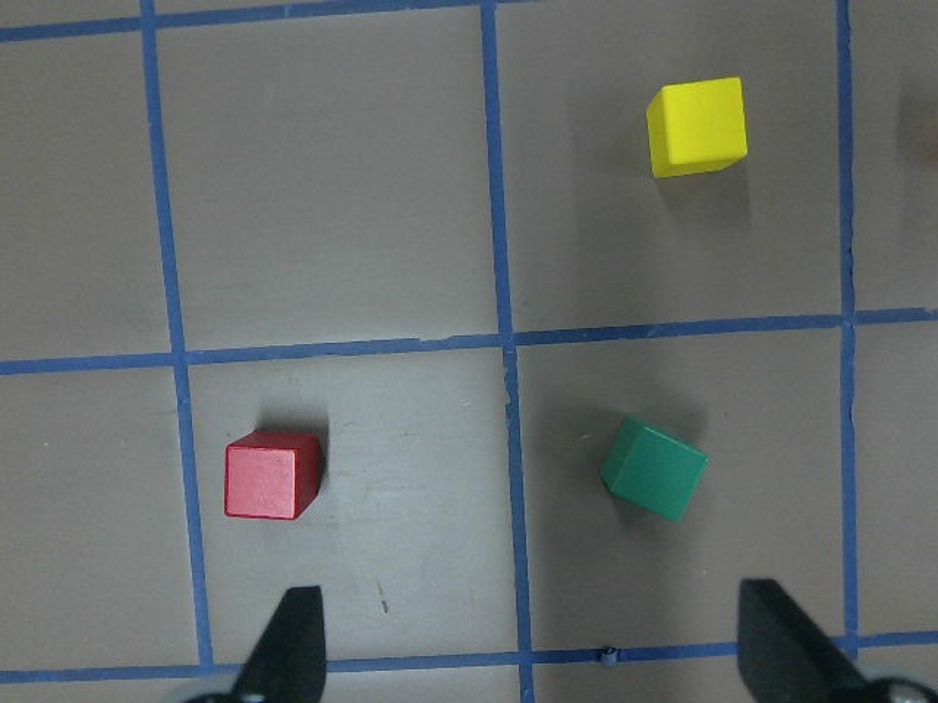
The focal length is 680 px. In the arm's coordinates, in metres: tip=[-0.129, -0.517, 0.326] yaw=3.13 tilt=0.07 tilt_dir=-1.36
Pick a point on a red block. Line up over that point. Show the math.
Red block: pixel (271, 467)
Spot straight below the gripper: (501, 414)
Error right in the picture ~ -0.153 m
Error up in the picture ~ -0.025 m
Picture right, in the arm's axes = (cos(yaw), sin(yaw)) = (cos(3.13), sin(3.13)) = (-1.000, 0.012)
Picture up, in the arm's axes = (-sin(yaw), cos(yaw)) = (-0.012, -1.000)
Move = error right * picture right + error up * picture up = -0.153 * (-1.000, 0.012) + (-0.025) * (-0.012, -1.000) = (0.153, 0.023) m
Goal = tip + move = (-0.129, -0.517) + (0.153, 0.023) = (0.024, -0.494) m
Distance to move = sqrt(0.153**2 + 0.023**2) = 0.155 m
Lined up before moving (within 0.02 m)? 0.155 >= 0.02, so no
